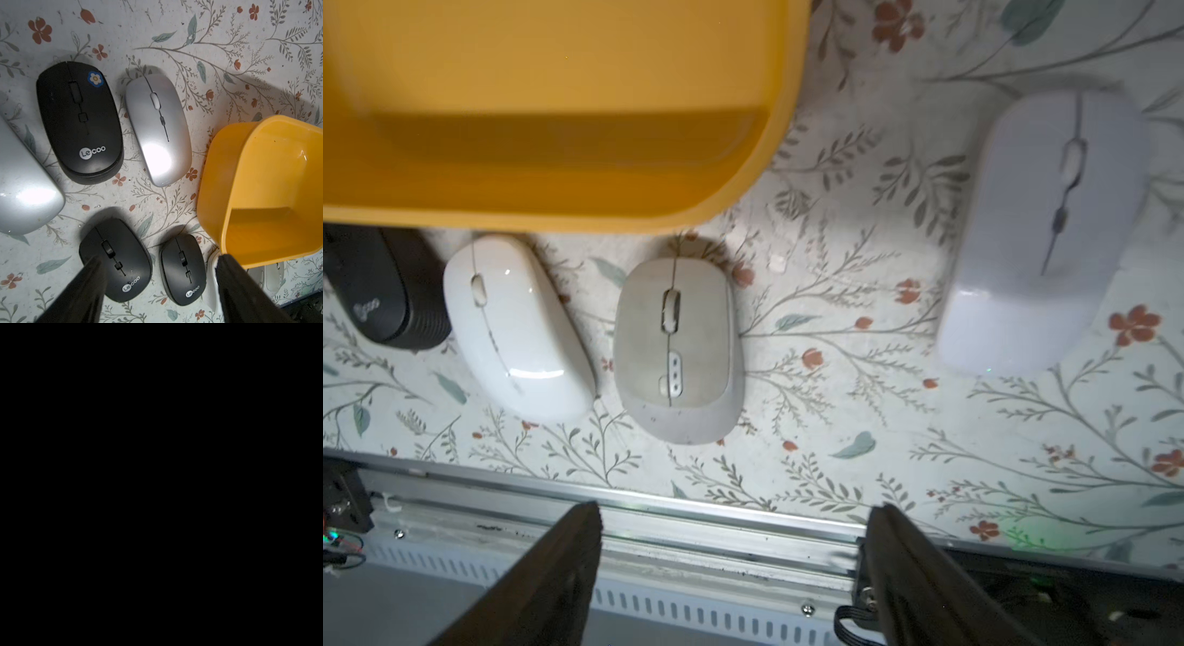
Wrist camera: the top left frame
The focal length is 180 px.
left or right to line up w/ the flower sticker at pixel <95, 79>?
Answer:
Left, judging by the image.
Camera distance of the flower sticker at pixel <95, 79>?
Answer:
About 14.9 centimetres from the camera.
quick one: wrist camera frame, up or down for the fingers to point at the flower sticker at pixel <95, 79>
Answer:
Up in the wrist-cam view.
